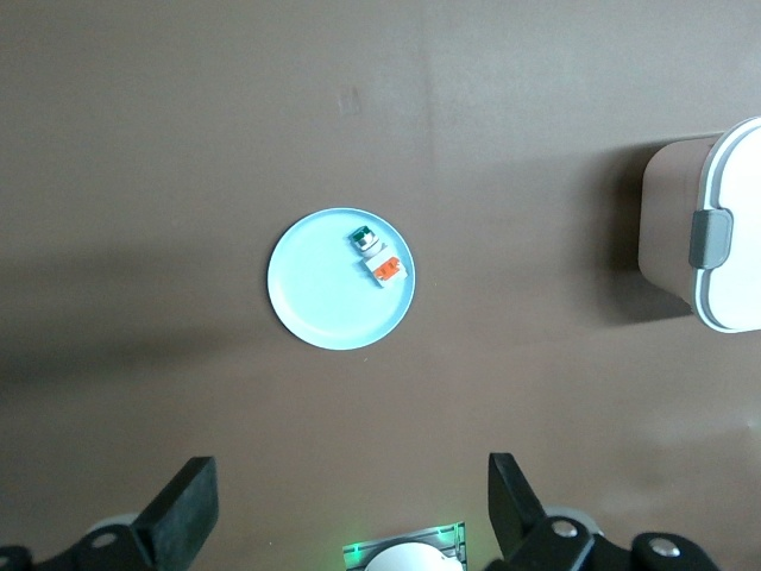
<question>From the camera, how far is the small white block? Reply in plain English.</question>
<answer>Looks like 56.6 cm.</answer>
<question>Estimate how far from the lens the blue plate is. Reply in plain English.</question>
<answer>Looks like 59.1 cm.</answer>
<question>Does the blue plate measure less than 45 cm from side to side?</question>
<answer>yes</answer>
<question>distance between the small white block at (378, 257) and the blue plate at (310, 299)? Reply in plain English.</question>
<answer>Best guess: 10.4 cm.</answer>
